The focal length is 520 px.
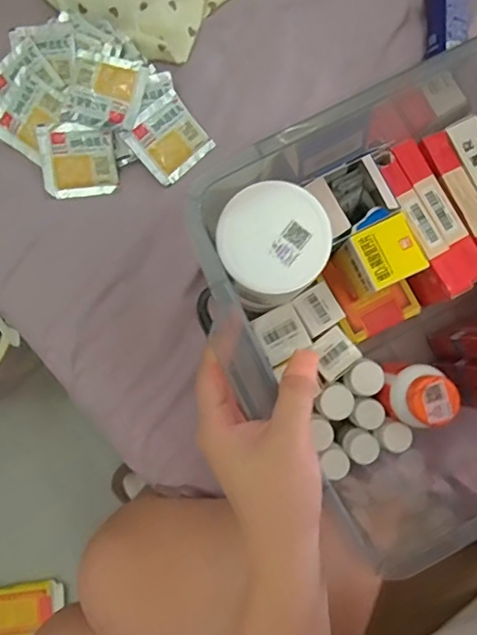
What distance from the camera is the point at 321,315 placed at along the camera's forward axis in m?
0.44

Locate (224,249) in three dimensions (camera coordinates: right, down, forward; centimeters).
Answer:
(-0.9, -4.5, 34.5)

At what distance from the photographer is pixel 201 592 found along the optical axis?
0.42 meters

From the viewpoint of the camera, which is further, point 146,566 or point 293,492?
point 146,566

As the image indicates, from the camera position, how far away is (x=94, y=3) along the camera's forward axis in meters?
0.49

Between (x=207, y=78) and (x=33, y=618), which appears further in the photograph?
(x=33, y=618)

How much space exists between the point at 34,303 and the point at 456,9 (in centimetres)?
49.4

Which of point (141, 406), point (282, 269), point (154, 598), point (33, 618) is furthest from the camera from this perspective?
point (33, 618)

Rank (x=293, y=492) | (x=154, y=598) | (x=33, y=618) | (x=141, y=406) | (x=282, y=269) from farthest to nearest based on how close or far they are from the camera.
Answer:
1. (x=33, y=618)
2. (x=141, y=406)
3. (x=154, y=598)
4. (x=282, y=269)
5. (x=293, y=492)

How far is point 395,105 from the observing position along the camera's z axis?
0.45 m

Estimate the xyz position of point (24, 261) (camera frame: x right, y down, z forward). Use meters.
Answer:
(-0.198, -0.052, 0.489)

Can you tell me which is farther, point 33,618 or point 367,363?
point 33,618

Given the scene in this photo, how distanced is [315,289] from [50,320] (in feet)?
0.78

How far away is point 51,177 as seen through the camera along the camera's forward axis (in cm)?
49.0

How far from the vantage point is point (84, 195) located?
50.0 cm

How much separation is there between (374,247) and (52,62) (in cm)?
34.1

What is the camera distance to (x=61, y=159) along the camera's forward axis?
0.49 m

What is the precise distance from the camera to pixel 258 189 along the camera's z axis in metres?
0.35

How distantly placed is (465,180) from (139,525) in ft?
1.32

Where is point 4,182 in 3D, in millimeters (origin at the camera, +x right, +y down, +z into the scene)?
(-219, -127, 493)

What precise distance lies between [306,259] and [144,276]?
0.19m

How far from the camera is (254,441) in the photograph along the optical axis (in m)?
0.29

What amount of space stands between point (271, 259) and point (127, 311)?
0.19 m
